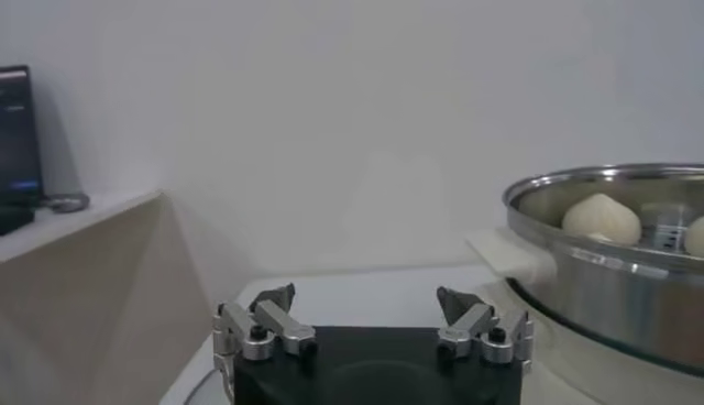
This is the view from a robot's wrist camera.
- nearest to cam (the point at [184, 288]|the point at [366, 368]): the point at [366, 368]
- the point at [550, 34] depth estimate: 57 centimeters
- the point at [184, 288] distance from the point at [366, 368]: 73 centimeters
